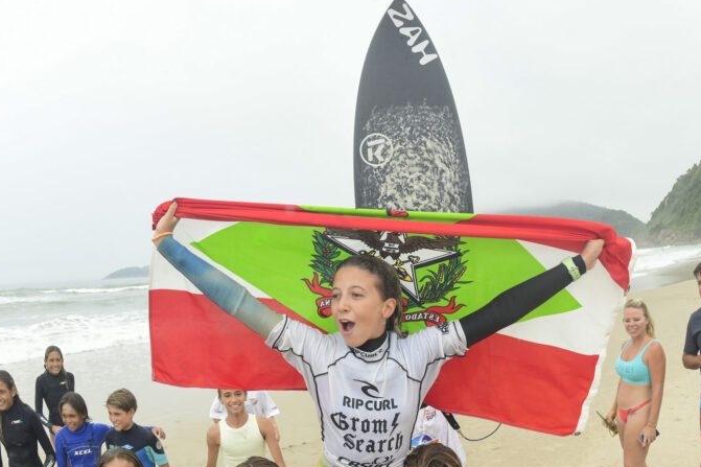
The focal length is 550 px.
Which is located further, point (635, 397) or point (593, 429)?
point (593, 429)

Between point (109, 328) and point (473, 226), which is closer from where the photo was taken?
point (473, 226)

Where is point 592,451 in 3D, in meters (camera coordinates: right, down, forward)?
(2.74, 2.47, 5.81)

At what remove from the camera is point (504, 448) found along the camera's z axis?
6.28 meters

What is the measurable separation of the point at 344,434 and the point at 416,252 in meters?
0.93

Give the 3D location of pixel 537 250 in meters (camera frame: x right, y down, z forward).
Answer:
(0.86, 0.08, 2.44)

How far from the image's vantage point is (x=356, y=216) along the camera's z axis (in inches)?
103

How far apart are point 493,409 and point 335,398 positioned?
87 centimetres

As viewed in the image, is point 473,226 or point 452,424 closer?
point 473,226

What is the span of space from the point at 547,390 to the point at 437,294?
0.69m

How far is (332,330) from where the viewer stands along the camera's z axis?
9.02ft

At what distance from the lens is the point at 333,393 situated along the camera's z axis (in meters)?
2.14

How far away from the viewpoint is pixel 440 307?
2633 millimetres

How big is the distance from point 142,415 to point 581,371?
8329mm

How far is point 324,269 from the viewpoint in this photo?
271cm

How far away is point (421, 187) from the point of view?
3719mm

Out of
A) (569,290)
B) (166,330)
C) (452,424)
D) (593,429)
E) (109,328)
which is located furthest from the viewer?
(109,328)

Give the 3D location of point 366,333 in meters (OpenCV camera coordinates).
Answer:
(0.06, 0.39, 2.09)

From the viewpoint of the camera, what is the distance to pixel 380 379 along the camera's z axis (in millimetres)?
2084

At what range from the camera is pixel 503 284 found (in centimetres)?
252

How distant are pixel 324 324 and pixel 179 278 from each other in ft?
2.47

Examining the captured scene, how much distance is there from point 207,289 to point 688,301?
57.6ft

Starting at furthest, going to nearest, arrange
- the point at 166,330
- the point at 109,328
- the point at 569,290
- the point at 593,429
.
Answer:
1. the point at 109,328
2. the point at 593,429
3. the point at 166,330
4. the point at 569,290
